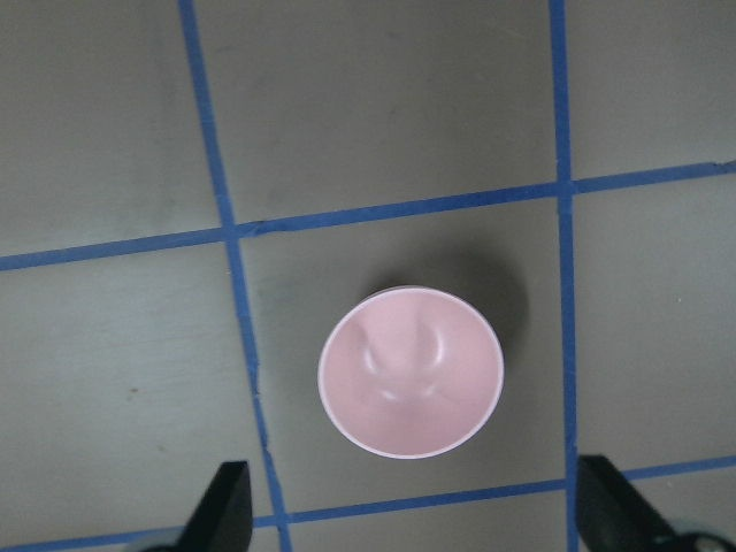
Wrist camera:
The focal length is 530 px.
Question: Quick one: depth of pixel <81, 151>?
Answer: 356 mm

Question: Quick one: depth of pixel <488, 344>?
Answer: 353 mm

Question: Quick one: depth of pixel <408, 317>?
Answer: 385 mm

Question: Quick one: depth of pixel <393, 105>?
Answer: 353 mm

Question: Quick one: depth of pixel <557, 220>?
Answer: 373 mm

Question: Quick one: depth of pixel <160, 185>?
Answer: 363 mm

